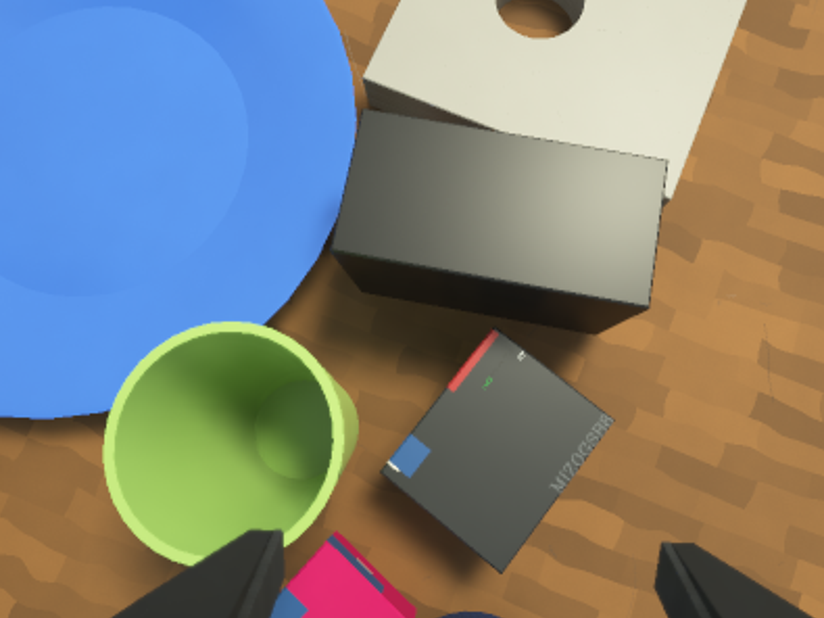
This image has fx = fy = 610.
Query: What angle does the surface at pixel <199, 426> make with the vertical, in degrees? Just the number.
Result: 6
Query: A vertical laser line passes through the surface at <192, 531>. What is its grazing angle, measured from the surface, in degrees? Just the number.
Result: 6
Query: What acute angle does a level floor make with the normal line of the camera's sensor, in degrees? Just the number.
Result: 80
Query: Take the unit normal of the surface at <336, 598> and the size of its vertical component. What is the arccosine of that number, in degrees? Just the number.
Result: 0
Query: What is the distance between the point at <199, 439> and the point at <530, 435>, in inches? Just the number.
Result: 5
